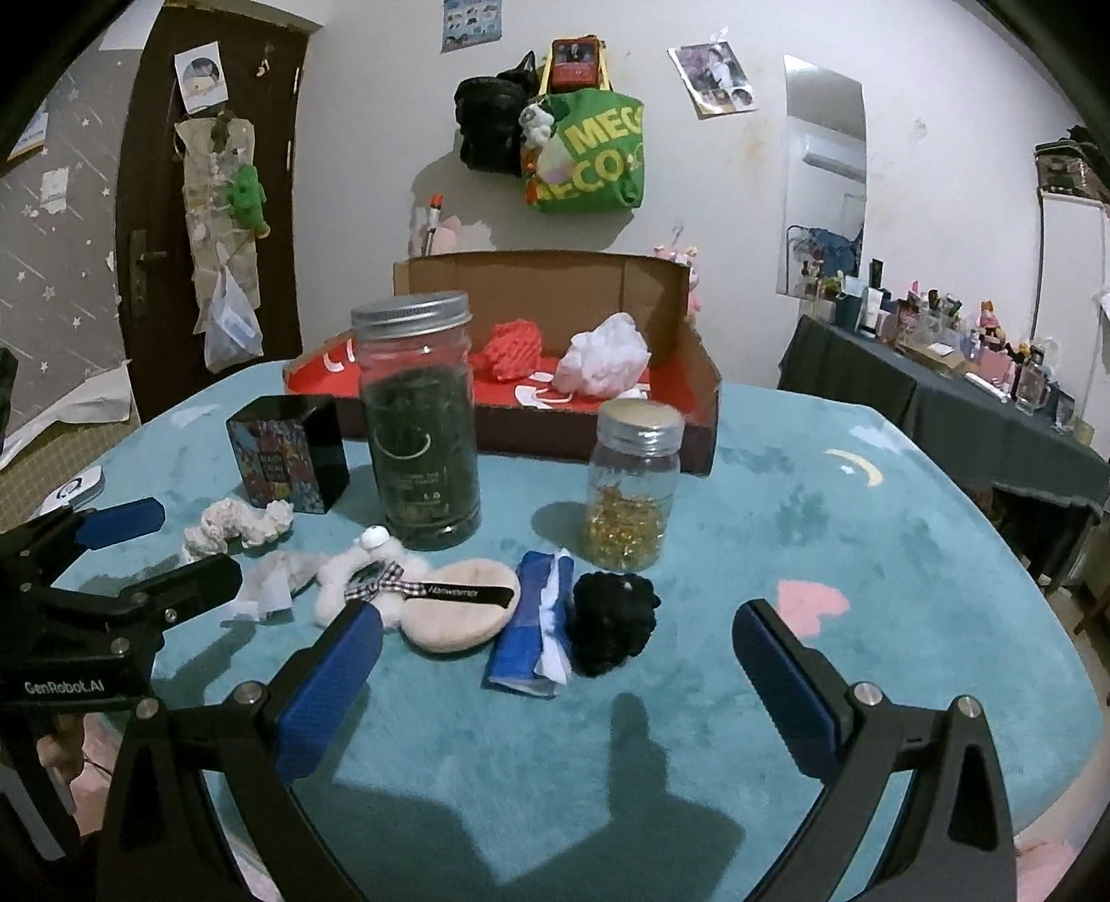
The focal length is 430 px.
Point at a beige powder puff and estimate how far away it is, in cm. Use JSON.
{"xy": [461, 610], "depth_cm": 16.3}
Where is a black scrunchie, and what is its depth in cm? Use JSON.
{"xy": [613, 622], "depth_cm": 15.1}
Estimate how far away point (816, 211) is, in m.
0.933
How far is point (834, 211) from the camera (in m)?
0.916
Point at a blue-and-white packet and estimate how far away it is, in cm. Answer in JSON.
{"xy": [531, 632], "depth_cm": 15.8}
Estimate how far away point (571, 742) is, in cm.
13.2
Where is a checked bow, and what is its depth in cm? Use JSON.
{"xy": [386, 581], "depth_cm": 17.7}
